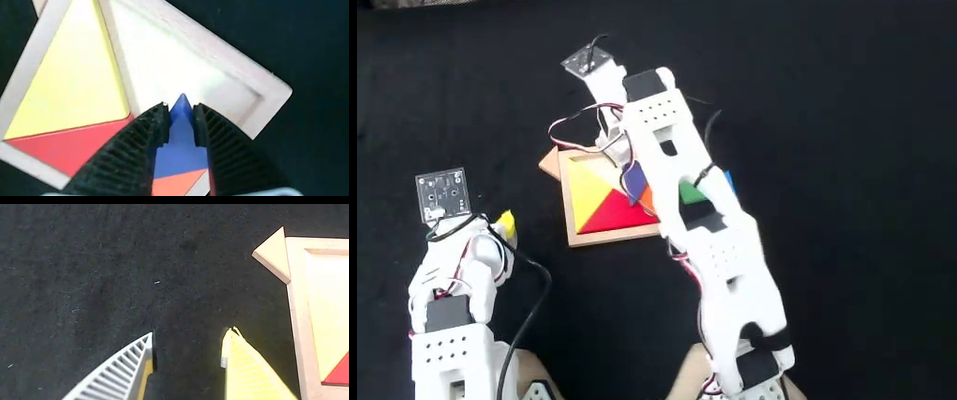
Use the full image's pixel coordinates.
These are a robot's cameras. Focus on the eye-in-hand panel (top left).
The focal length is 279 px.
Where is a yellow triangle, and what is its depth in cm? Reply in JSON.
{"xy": [73, 79], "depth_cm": 15.0}
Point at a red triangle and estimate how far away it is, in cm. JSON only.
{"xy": [68, 147], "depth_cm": 16.0}
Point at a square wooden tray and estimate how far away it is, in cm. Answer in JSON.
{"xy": [184, 24], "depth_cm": 14.2}
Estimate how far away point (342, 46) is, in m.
0.15
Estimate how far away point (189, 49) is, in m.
0.15
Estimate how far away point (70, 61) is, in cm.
14.7
